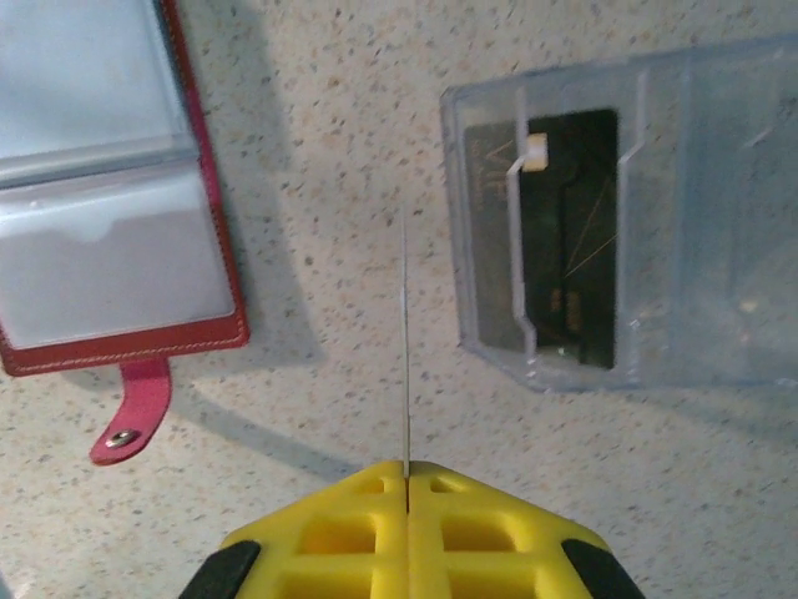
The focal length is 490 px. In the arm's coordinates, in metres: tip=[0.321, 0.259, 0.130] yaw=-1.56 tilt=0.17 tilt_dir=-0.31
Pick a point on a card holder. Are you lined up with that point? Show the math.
Card holder: pixel (117, 265)
Where the gripper would land: (390, 304)
Error right in the picture: about -0.107 m
Error up in the picture: about 0.021 m
Picture right, in the arm's axes = (cos(yaw), sin(yaw)) = (cos(-1.56), sin(-1.56)) = (0.011, -1.000)
Picture up, in the arm's axes = (-sin(yaw), cos(yaw)) = (1.000, 0.011)
Move = error right * picture right + error up * picture up = -0.107 * (0.011, -1.000) + 0.021 * (1.000, 0.011) = (0.020, 0.107) m
Goal = tip + move = (0.321, 0.259) + (0.020, 0.107) = (0.341, 0.366) m
Distance to move = sqrt(0.020^2 + 0.107^2) = 0.109 m
Lined up (within 0.02 m)? 0.109 >= 0.02, so no
